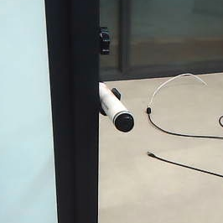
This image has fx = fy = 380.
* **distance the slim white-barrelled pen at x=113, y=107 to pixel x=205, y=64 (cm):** 258.0
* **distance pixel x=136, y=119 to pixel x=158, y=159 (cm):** 41.3
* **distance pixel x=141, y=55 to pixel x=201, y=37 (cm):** 45.6
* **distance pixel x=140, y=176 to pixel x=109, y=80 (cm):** 110.3
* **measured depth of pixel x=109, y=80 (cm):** 260.9
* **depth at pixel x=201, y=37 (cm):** 266.9
